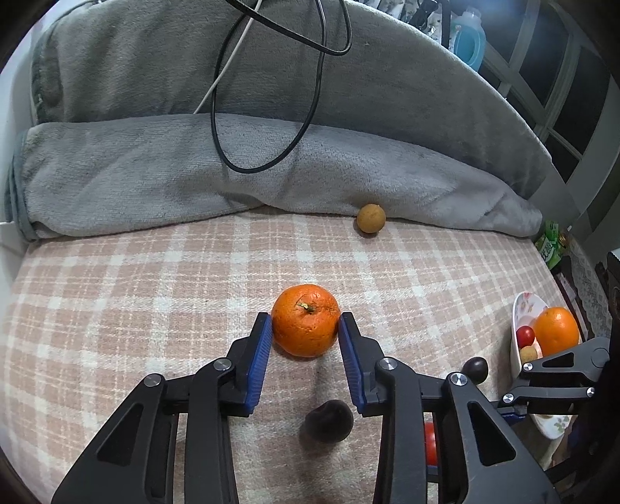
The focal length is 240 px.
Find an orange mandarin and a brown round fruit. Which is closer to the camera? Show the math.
Orange mandarin: at (306, 320), depth ≈ 11.6 cm
Brown round fruit: at (371, 218), depth ≈ 20.0 cm
Comparison: 11.6 < 20.0
Answer: orange mandarin
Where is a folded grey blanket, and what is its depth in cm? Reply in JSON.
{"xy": [194, 167], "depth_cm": 15.4}
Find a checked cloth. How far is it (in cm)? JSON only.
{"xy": [136, 291], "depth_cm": 12.6}
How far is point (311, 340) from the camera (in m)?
0.116
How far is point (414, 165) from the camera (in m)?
0.217
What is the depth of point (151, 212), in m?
0.152
